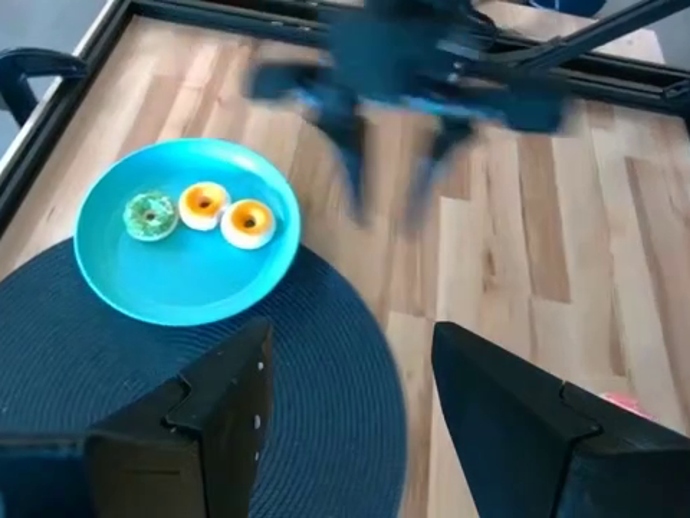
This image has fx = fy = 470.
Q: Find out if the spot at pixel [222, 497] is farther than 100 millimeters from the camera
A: No.
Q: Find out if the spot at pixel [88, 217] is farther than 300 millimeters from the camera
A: Yes.
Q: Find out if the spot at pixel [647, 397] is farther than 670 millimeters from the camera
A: No.
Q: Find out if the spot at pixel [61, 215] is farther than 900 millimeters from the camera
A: No.
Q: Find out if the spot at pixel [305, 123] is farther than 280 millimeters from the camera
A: Yes.
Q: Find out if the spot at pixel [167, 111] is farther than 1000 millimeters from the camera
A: No.
